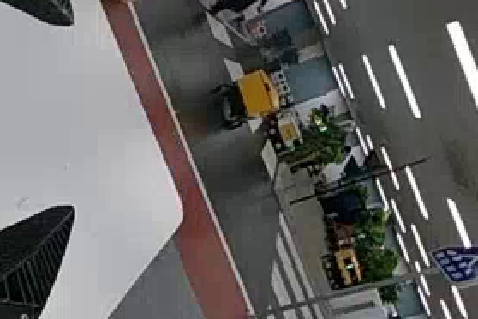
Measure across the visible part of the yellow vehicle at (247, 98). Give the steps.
Physical size ≈ 54.5 cm
Opposite edges: (239, 79), (255, 117)
Size in the image = √((255 − 239)² + (117 − 79)²) = 41 px
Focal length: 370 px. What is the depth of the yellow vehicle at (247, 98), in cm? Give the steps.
Depth = focal length × physical size / size in the image = 370 × 54.5 / 41 = 491.8 cm
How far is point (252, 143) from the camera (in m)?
6.58
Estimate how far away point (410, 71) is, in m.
5.72
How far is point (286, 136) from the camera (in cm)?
909.4
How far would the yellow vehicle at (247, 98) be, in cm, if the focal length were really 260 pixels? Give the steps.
Depth = focal length × physical size / size in the image = 260 × 54.5 / 41 = 345.6 cm
